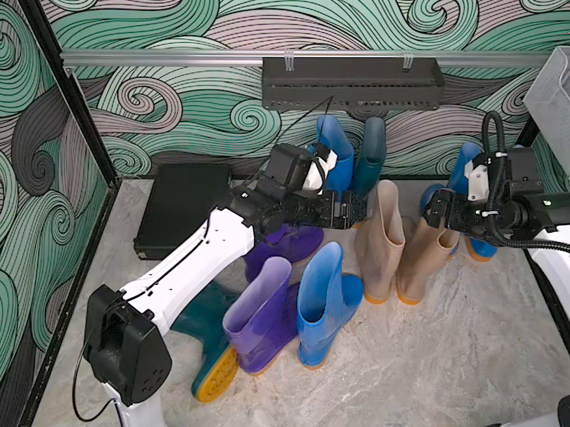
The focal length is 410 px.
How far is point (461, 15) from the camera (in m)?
0.914
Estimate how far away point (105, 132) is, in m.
1.165
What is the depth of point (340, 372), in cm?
87.2
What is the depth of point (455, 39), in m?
0.960
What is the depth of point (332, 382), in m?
0.857
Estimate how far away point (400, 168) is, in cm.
125.4
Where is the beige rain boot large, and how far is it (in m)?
(378, 255), 0.815 m
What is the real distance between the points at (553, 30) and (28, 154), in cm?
120.3
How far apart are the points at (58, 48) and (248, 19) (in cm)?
44.4
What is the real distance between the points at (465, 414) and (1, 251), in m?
0.968
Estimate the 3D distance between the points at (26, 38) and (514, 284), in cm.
124.7
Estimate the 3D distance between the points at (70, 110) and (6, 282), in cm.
46.6
